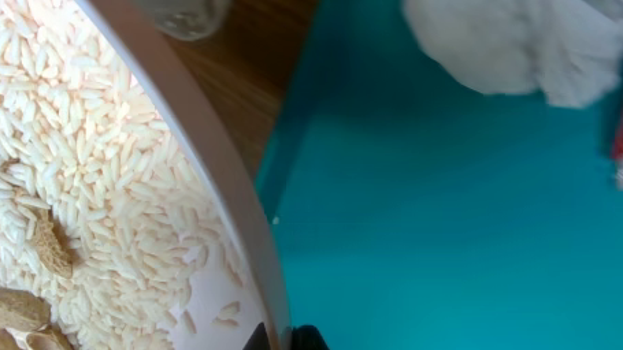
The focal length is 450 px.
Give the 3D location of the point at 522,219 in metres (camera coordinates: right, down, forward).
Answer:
(0.102, 0.022, 0.219)

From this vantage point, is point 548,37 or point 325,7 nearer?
point 548,37

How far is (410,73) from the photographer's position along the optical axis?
0.22m

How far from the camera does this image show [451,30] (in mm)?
178

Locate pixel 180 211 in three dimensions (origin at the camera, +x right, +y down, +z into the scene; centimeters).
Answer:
(-3.0, 0.8, 9.9)

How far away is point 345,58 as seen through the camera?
227 millimetres

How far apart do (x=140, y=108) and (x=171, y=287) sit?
45mm

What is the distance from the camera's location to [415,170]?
0.23 meters

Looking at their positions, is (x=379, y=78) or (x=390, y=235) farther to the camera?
(x=390, y=235)

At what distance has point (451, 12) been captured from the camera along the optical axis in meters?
0.17

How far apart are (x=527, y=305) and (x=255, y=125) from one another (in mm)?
175

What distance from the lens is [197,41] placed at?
0.26m

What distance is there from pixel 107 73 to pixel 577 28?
156 millimetres

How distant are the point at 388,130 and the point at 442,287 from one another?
0.09 m

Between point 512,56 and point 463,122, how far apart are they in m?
0.04

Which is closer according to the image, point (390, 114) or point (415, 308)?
point (390, 114)

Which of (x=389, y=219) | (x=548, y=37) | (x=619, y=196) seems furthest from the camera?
(x=389, y=219)

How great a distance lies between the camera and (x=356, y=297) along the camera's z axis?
10.51 inches

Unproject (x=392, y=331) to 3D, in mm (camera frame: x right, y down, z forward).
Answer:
(48, 94, 265)

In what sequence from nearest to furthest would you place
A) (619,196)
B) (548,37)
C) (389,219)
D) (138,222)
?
(138,222), (548,37), (619,196), (389,219)

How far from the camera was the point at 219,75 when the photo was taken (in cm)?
26.0

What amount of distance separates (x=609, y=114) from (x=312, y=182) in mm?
142

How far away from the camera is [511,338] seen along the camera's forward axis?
9.38 inches
